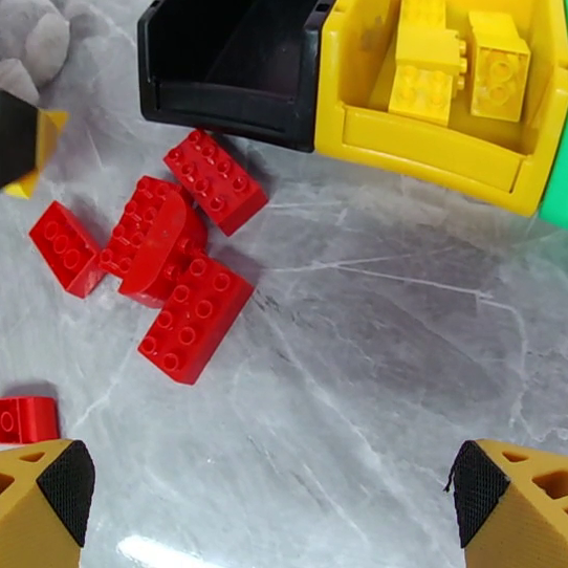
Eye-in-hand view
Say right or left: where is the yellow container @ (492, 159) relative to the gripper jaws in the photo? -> right
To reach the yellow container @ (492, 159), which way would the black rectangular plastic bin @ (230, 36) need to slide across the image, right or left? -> right
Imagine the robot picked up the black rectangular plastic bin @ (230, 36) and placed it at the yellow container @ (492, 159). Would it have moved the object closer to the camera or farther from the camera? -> closer
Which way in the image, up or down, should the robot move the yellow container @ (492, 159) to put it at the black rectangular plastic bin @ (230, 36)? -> up
